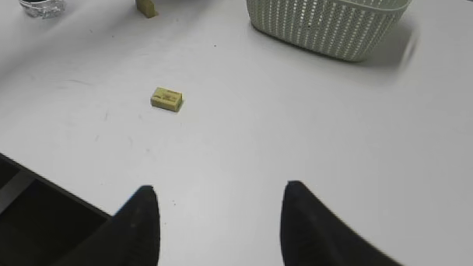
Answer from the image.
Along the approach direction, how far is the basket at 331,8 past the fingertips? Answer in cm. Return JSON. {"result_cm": 36}
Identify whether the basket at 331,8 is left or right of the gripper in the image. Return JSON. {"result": "right"}
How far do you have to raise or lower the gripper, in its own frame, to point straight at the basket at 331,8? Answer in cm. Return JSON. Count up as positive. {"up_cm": 2}
